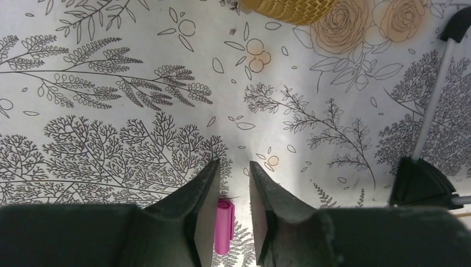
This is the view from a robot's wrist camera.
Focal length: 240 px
the magenta marker cap distance from viewpoint (mm): 154
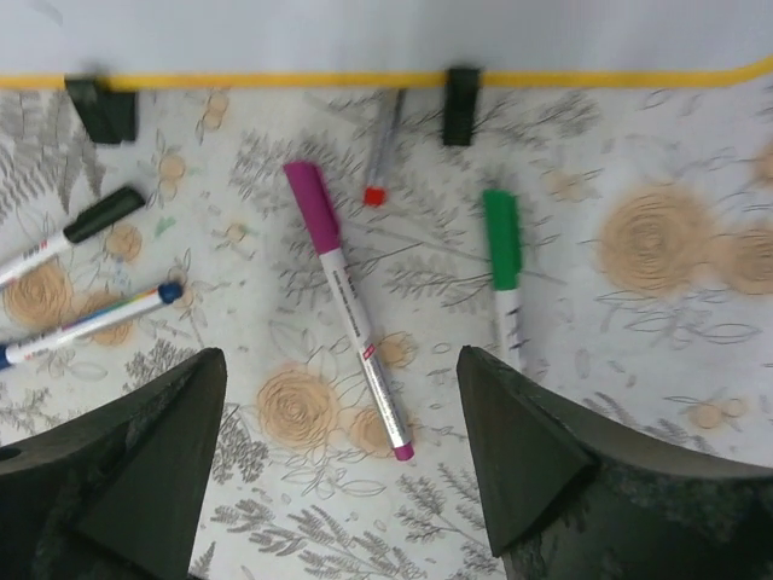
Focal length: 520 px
the magenta marker cap near (304, 174) distance from viewpoint (mm): 225
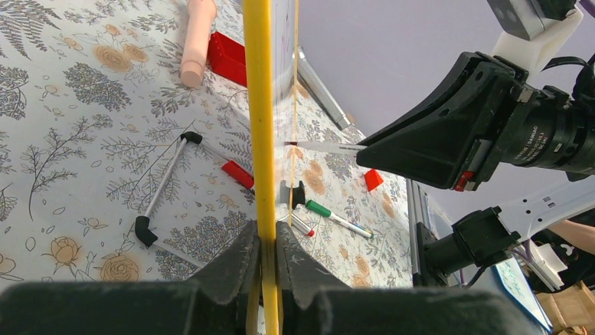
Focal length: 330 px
the marker near (314, 206) distance from viewpoint (mm): 454
